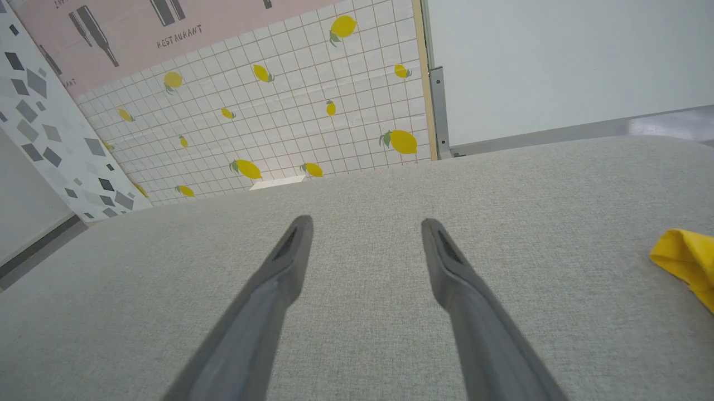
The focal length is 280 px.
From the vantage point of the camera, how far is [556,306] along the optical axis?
179mm

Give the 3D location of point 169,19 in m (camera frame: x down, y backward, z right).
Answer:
(-0.533, -0.789, -0.558)

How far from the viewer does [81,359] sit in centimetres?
23.9

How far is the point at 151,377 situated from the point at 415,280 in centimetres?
22.2

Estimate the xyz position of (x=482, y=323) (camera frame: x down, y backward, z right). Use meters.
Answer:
(0.031, -0.067, 0.031)

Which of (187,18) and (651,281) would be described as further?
(187,18)

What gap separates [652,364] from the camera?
0.459ft

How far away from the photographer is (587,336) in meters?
0.16

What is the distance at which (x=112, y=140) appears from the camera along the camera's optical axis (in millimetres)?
1066

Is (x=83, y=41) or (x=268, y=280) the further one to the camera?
(x=83, y=41)

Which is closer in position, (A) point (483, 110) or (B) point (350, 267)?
(B) point (350, 267)

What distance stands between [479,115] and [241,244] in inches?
37.82

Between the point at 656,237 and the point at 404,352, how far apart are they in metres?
0.21

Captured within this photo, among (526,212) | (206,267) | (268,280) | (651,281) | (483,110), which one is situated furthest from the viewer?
(483,110)

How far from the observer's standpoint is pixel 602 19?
788mm

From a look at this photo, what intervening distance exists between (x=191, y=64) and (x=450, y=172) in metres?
0.91

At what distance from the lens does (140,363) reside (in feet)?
0.72

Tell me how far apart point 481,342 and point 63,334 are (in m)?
0.41

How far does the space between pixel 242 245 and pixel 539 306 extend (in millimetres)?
294

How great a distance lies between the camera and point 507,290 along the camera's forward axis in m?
0.20

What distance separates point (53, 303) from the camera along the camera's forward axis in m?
0.33

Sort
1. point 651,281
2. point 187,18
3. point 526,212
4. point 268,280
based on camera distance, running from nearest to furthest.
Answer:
point 268,280 < point 651,281 < point 526,212 < point 187,18

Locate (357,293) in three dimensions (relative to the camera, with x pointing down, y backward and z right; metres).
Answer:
(0.077, -0.224, 0.000)
